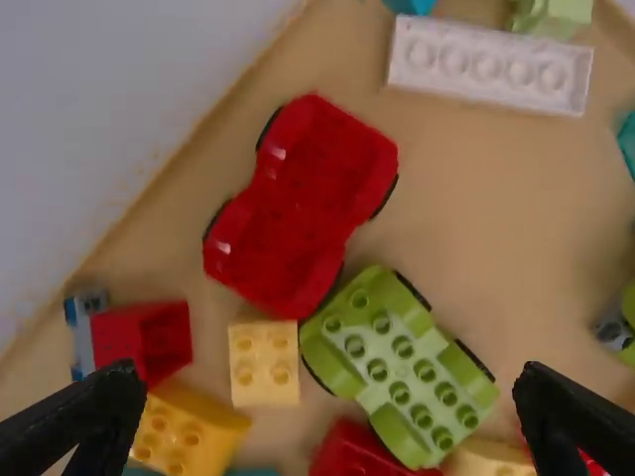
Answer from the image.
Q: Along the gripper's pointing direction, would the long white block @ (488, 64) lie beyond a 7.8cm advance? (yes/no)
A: yes
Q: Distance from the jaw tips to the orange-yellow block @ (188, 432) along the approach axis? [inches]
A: It's 2.2in.
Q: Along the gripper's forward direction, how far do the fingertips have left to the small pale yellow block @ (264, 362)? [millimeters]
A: Around 71mm forward.
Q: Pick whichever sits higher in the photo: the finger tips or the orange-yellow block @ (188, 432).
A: In the photo, the finger tips appear higher than the orange-yellow block @ (188, 432).
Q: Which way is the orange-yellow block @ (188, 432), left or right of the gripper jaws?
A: Hmm, left.
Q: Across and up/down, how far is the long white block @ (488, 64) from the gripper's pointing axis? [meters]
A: You'd move 0.076m to the right and 0.068m up.
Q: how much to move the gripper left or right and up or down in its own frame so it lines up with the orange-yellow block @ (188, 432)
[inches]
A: Shift 2.6in to the left and 3.6in down.
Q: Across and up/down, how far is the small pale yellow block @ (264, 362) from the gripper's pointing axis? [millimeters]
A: Go 30mm to the left and 61mm down.
